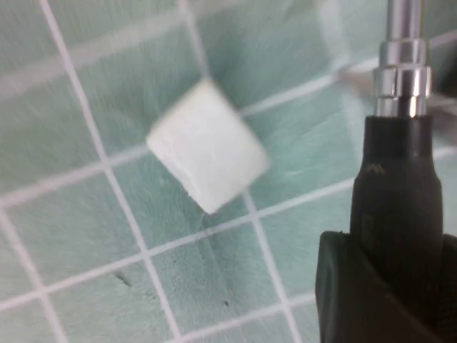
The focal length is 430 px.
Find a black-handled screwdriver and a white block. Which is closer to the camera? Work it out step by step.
Black-handled screwdriver: at (399, 199), depth ≈ 10.3 cm
White block: at (207, 153), depth ≈ 13.7 cm
Depths: 10.3 < 13.7
Answer: black-handled screwdriver
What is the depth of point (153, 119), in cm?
17.2
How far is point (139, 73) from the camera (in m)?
0.17
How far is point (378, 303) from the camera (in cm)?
7.6
